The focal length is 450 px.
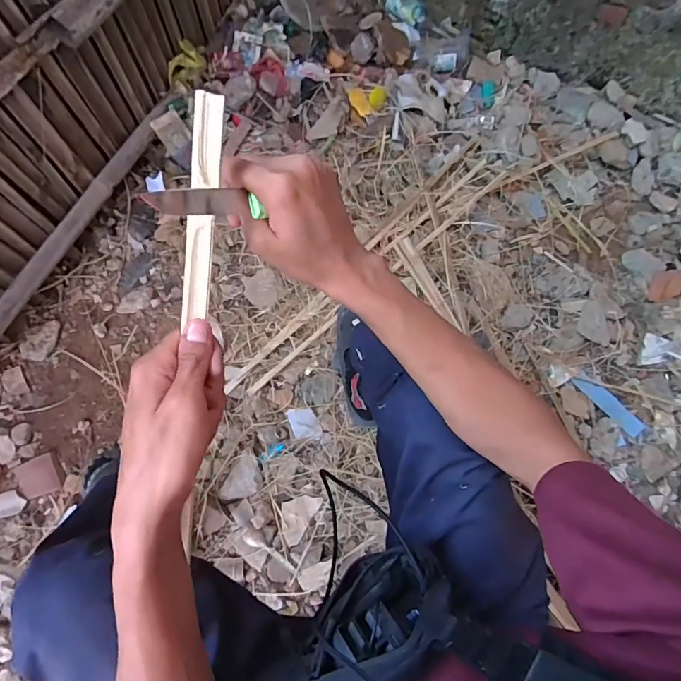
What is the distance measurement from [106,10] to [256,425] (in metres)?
0.900

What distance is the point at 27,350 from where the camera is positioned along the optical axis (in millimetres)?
1089

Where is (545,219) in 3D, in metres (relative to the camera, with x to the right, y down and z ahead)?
(0.539, -0.315, 1.194)

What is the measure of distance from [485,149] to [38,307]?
123.3 cm

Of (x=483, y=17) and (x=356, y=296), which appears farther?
(x=483, y=17)

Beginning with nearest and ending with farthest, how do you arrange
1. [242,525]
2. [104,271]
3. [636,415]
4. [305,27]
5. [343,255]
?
[343,255]
[242,525]
[636,415]
[104,271]
[305,27]

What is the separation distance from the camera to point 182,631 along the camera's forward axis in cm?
31.7

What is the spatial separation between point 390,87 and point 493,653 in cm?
132.5

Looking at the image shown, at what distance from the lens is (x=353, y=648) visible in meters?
0.412

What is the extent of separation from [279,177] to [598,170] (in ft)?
4.180

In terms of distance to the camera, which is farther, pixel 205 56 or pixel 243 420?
pixel 205 56

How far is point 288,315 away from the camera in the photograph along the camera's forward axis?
107.6 cm

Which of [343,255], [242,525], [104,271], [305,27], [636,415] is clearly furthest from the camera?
[305,27]

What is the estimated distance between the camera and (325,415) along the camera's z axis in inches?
40.23

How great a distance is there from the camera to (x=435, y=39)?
1.353m

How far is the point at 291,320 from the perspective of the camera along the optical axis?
1.060 meters

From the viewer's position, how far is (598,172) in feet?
4.178

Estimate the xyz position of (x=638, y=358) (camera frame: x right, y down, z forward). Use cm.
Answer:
(73.3, 4.5, 110.0)

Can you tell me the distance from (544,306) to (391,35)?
0.854 metres

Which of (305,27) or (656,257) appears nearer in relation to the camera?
(656,257)

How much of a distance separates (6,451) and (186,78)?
1.028 metres

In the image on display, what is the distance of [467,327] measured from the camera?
106.7cm

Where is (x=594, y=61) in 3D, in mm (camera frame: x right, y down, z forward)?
(695, -762, 1267)
